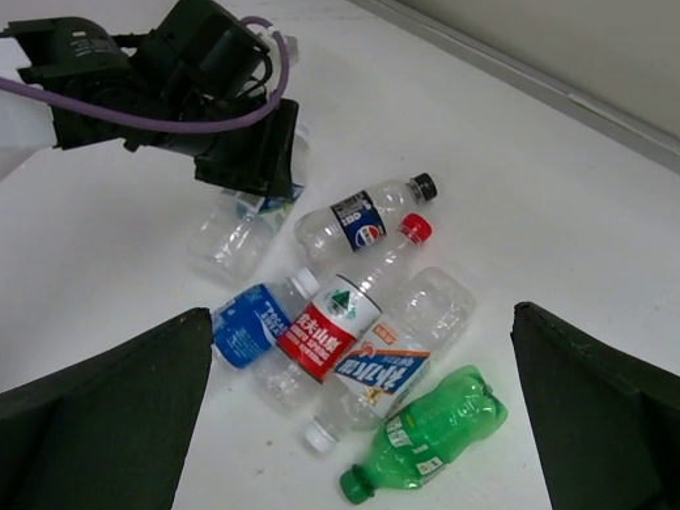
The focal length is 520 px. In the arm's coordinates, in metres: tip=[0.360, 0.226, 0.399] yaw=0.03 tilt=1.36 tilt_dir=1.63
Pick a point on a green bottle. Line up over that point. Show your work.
Green bottle: pixel (428, 434)
Where the gripper would land: (424, 448)
Offset right in the image ≈ 0.003 m
Offset up in the image ≈ 0.010 m
Image right, in the arm's axes = (cos(yaw), sin(yaw)) = (cos(0.03), sin(0.03)) = (1.000, 0.030)
Image up, in the arm's axes = (-sin(yaw), cos(yaw)) = (-0.030, 1.000)
Move = offset right · image right + offset up · image up = 0.003 · (1.000, 0.030) + 0.010 · (-0.030, 1.000) = (0.003, 0.010) m
Target = tip + move = (0.360, 0.226) + (0.003, 0.010) = (0.363, 0.236) m
Length of the move = √(0.003² + 0.010²) = 0.010 m
Lined up before the move (within 0.02 m)? 0.010 < 0.02, so yes
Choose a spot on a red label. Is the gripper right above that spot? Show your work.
Red label: pixel (315, 343)
Where the gripper would land: (424, 448)
Offset right in the image ≈ -0.094 m
Offset up in the image ≈ 0.092 m
Image right, in the arm's axes = (cos(yaw), sin(yaw)) = (cos(0.03), sin(0.03)) = (1.000, 0.030)
Image up, in the arm's axes = (-sin(yaw), cos(yaw)) = (-0.030, 1.000)
Move = offset right · image right + offset up · image up = -0.094 · (1.000, 0.030) + 0.092 · (-0.030, 1.000) = (-0.097, 0.089) m
Target = tip + move = (0.360, 0.226) + (-0.097, 0.089) = (0.263, 0.315) m
Length of the move = √((-0.097)² + 0.089²) = 0.132 m
Lined up (within 0.02 m)? 0.132 ≥ 0.02, so no
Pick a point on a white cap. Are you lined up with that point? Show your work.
White cap: pixel (321, 441)
Where the gripper would land: (424, 448)
Offset right in the image ≈ -0.092 m
Offset up in the image ≈ 0.009 m
Image right, in the arm's axes = (cos(yaw), sin(yaw)) = (cos(0.03), sin(0.03)) = (1.000, 0.030)
Image up, in the arm's axes = (-sin(yaw), cos(yaw)) = (-0.030, 1.000)
Move = offset right · image right + offset up · image up = -0.092 · (1.000, 0.030) + 0.009 · (-0.030, 1.000) = (-0.092, 0.006) m
Target = tip + move = (0.360, 0.226) + (-0.092, 0.006) = (0.268, 0.232) m
Length of the move = √((-0.092)² + 0.006²) = 0.092 m
Lined up (within 0.02 m)? 0.092 ≥ 0.02, so no
